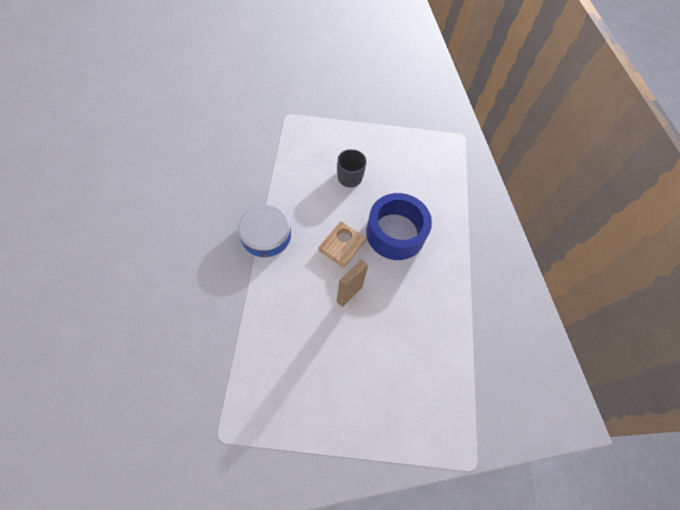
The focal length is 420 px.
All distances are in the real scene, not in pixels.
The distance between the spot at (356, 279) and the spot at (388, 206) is 17.1 cm.
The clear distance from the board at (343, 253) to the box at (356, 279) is 3.1 cm.
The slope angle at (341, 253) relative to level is 1°.
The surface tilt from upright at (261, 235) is 90°.
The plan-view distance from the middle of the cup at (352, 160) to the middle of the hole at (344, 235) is 13.1 cm.
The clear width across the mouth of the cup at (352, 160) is 4.6 cm.
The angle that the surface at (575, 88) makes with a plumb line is 0°.
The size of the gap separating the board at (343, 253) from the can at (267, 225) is 5.0 cm.
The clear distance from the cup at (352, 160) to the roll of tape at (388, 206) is 6.3 cm.
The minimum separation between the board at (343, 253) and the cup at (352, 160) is 7.9 cm.
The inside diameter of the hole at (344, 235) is 2.7 cm.
